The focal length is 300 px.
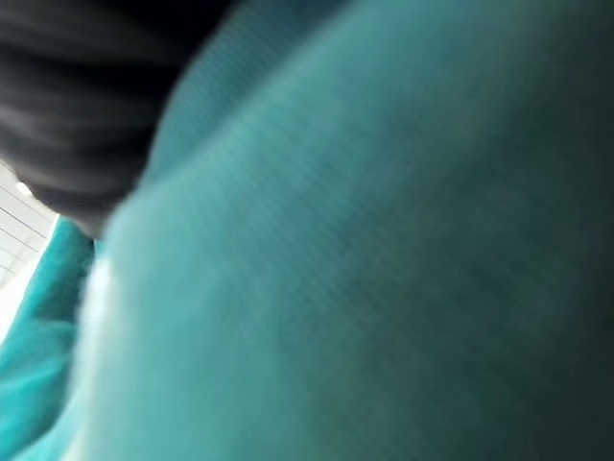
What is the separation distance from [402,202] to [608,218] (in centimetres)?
4.4

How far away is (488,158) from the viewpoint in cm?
8.2

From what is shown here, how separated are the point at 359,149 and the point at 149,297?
84mm

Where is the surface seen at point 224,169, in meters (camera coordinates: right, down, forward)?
(-0.021, -0.023, 0.092)

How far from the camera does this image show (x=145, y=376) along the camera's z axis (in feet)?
0.323

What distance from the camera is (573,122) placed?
0.080 meters

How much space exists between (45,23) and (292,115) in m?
0.061

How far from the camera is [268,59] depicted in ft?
0.258

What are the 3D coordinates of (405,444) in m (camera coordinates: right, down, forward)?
(0.024, 0.043, 0.066)

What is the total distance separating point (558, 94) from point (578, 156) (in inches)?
1.17

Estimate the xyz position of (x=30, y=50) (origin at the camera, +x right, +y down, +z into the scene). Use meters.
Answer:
(-0.064, -0.047, 0.073)

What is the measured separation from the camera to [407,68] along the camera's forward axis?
0.272 feet

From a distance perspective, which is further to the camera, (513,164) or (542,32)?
(513,164)

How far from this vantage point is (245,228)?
0.093 metres

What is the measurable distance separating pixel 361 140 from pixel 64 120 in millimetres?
84

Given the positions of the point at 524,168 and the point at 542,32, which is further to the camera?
the point at 524,168

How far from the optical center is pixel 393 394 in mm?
76

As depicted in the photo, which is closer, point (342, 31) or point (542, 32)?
point (542, 32)

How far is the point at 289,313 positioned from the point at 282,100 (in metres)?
0.058

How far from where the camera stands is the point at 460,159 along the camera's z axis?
82 millimetres

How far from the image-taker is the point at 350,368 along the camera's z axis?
0.079m
